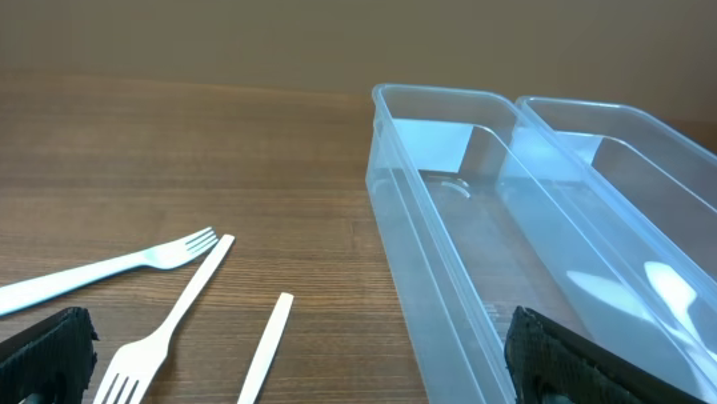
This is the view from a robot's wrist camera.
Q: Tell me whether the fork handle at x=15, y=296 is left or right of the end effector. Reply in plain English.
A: Measured against the claw, the fork handle at x=15, y=296 lies left.
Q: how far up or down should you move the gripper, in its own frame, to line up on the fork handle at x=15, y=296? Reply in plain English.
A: For the arm to point straight at the fork handle at x=15, y=296, its up/down shift in the gripper's frame is 4.9 in down.
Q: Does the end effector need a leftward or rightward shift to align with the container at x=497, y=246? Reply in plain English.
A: With the gripper as reference, the container at x=497, y=246 sits to the right.
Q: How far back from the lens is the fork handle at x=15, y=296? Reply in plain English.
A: The z-distance from the camera to the fork handle at x=15, y=296 is 11.1 in.
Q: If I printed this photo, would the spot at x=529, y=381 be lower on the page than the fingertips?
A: Yes.
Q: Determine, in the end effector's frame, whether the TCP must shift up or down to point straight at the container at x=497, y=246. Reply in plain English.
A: For pointing at the container at x=497, y=246, the required vertical shift in the tool frame is down.
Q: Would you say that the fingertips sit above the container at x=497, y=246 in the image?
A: No.
